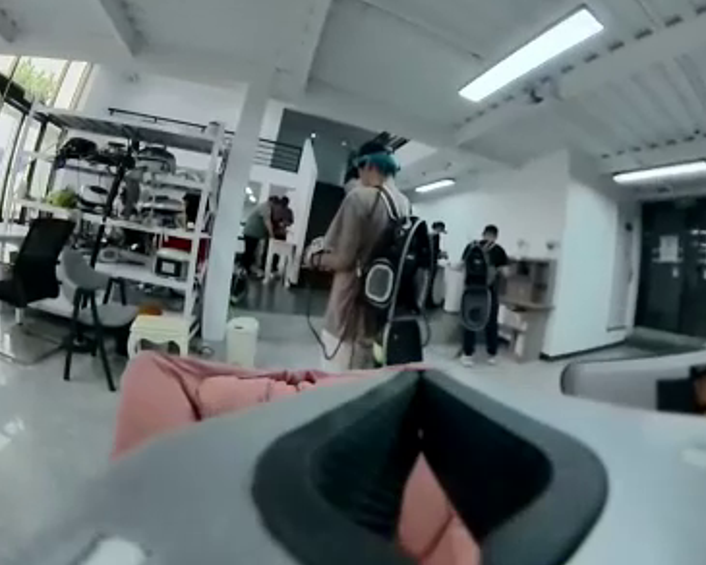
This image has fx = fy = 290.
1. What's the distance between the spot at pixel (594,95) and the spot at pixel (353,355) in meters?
2.92 m
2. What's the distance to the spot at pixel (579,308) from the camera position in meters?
3.09 m
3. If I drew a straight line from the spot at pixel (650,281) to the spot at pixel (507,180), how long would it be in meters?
3.13 m
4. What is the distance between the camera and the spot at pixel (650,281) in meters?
3.39 m
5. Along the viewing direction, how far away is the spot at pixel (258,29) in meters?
1.86 m
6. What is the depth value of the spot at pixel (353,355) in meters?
1.20 m
